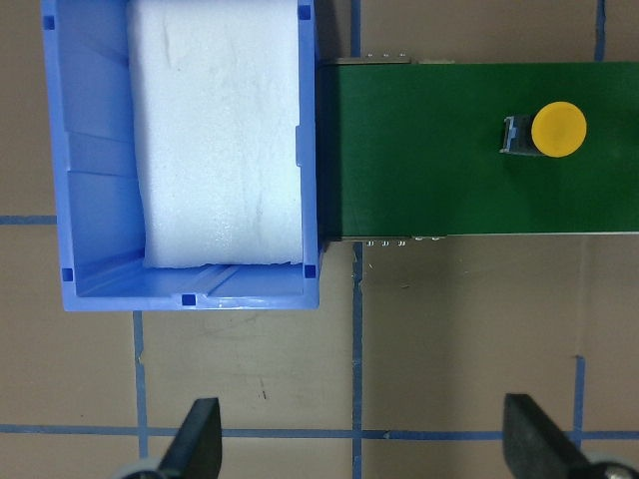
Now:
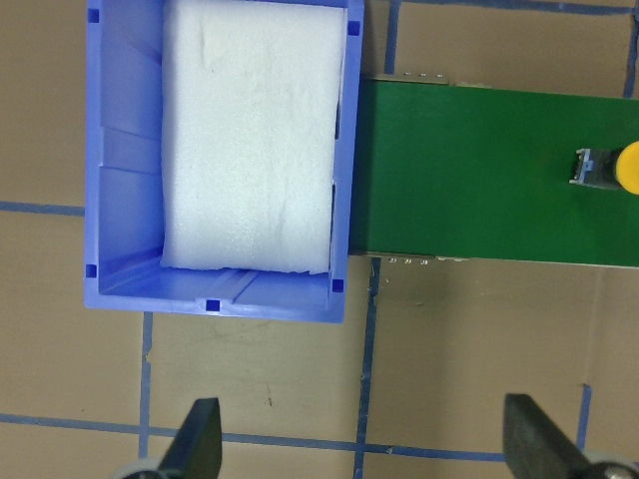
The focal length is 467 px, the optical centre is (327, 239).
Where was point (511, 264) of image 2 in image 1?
[494, 240]
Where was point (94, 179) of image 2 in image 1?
[63, 183]
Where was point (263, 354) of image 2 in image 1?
[253, 348]
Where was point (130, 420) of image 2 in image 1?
[128, 422]
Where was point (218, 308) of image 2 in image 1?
[194, 303]
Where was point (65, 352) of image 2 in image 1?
[60, 360]
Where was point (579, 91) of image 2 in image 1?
[549, 60]
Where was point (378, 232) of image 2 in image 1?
[353, 216]
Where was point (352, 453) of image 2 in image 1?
[350, 440]
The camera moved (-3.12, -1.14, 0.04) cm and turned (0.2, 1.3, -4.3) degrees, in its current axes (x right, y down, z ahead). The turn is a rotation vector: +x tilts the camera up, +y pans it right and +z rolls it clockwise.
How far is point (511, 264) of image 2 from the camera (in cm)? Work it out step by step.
Match in image 1: (494, 240)
Lens distortion: small
Without the rotation = (494, 240) rotated by (-0.2, -1.3, 4.3) degrees = (482, 254)
Shift in x = 482 − 511 = -29 px
Pixels from centre = 482 − 327 = 155 px
Depth = (focal length × move right − pixels from centre × move ahead) ÷ shift = (467 × (-3.12) − 155 × 0.04) ÷ (-29) = (-1457.04 − 6.2) ÷ (-29) = -1463.24 ÷ (-29) = 50.5 cm
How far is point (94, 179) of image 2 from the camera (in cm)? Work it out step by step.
Match in image 1: (63, 183)
Lens distortion: small
Without the rotation = (63, 183) rotated by (-0.2, -1.3, 4.3) degrees = (54, 164)
Shift in x = 54 − 94 = -40 px
Pixels from centre = 54 − 327 = -273 px
Depth = (focal length × move right − pixels from centre × move ahead) ÷ shift = (467 × (-3.12) − (-273) × 0.04) ÷ (-40) = (-1457.04 − (-10.92)) ÷ (-40) = -1446.12 ÷ (-40) = 36.2 cm
